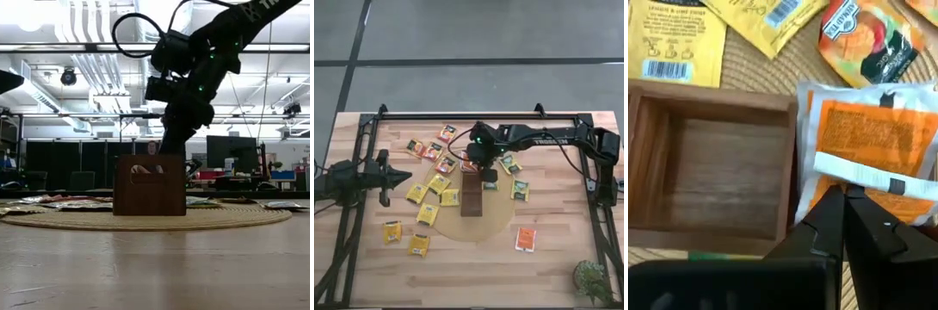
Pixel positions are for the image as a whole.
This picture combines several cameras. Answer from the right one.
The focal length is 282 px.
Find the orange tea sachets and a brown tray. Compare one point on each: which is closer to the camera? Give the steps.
Orange tea sachets: pixel (879, 142), depth ≈ 12.3 cm
Brown tray: pixel (677, 172), depth ≈ 17.3 cm
Depths: 12.3 < 17.3
Answer: orange tea sachets
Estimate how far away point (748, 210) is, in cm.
17.5
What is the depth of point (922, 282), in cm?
4.3
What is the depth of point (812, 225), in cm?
7.2
